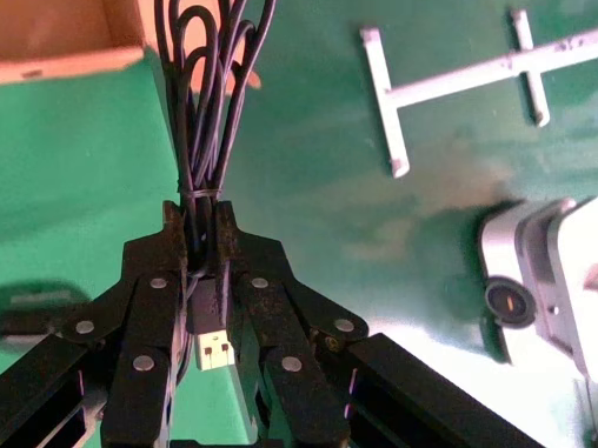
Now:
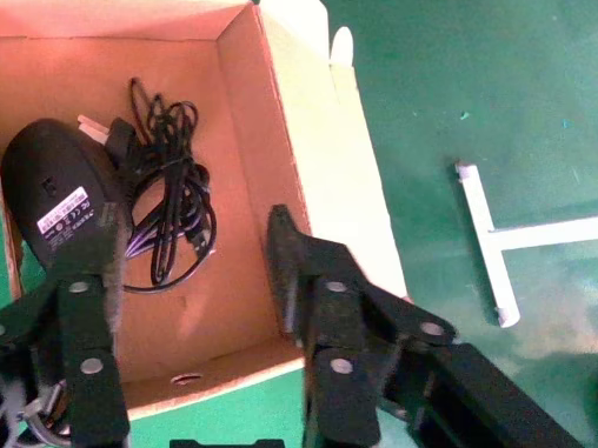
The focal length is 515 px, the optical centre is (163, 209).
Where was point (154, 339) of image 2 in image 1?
[7, 48]
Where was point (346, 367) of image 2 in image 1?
on the gripper
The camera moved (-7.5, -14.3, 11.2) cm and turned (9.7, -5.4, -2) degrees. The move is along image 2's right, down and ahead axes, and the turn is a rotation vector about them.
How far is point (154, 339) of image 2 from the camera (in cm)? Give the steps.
Same point in image 1: (7, 48)
Lens distortion: small
Without the rotation = (7, 48) rotated by (-9.7, 5.4, 2) degrees = (67, 138)
Parallax in y = 138 - 339 = -201 px
Pixels from centre = 138 - 209 = -71 px
Depth = (focal length * move down - pixels from centre * move ahead) / parallax = (515 * (-14.3) - (-71) * 11.2) / (-201) = (-7364.5 - (-795.2)) / (-201) = -6569.3 / (-201) = 32.7 cm
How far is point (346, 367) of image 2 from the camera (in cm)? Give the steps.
Same point in image 1: it moves with the camera, so can't triangulate
Depth ≈ 9.8 cm
